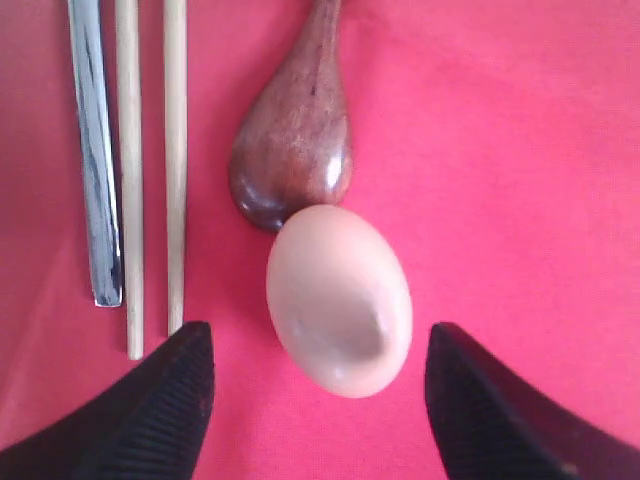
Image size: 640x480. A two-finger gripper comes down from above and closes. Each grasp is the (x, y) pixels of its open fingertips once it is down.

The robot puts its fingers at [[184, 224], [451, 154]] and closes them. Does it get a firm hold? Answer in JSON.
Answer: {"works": false, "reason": "slips"}

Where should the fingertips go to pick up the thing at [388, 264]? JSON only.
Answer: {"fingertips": [[238, 294], [435, 287]]}

